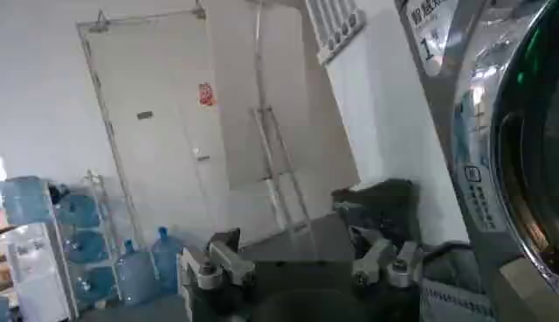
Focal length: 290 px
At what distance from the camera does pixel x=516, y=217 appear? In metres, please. That's 0.364 metres.
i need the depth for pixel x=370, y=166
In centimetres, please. 155.2 centimetres.
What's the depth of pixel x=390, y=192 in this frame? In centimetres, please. Estimated at 128.4 centimetres.
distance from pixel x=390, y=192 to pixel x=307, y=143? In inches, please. It's about 17.8 inches.
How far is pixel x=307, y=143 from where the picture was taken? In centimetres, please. Depth: 143.9 centimetres.
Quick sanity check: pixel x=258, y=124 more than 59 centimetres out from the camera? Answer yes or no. Yes
